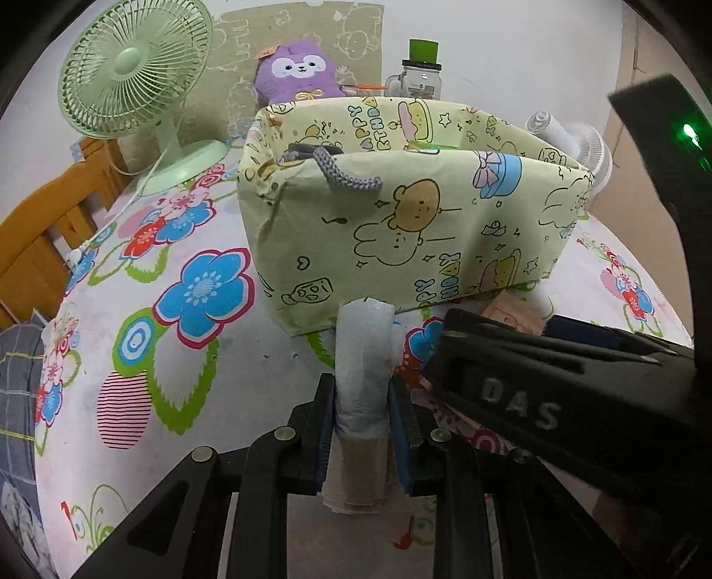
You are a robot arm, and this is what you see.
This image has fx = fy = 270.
Of pixel x=443, y=298 and pixel x=507, y=189, the one farther from the camera is pixel x=443, y=298.
Comparing pixel x=486, y=248 and pixel x=266, y=505, the more distant object is pixel x=486, y=248.
Of the pair pixel x=254, y=156 and pixel x=546, y=121, the one farther out is pixel x=546, y=121.
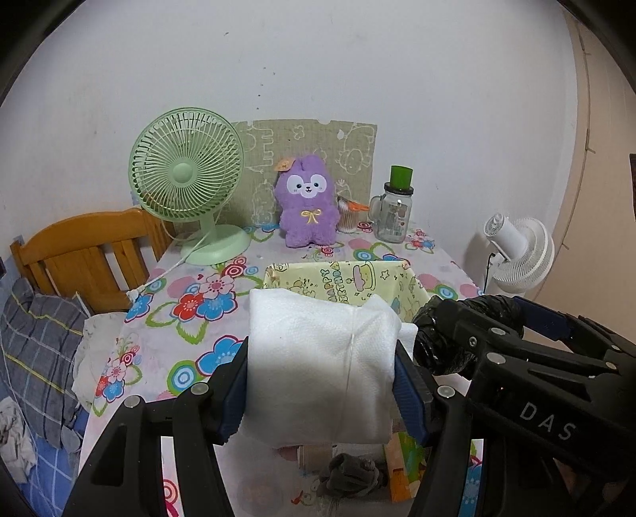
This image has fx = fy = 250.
Of pixel x=377, y=470 and pixel x=400, y=111, the one farther from the camera is pixel x=400, y=111.
Comparing pixel x=305, y=482 and pixel x=200, y=116, the more distant object is pixel x=200, y=116.
Of the pair pixel x=160, y=329 and pixel x=295, y=249, the one farther out is pixel x=295, y=249.
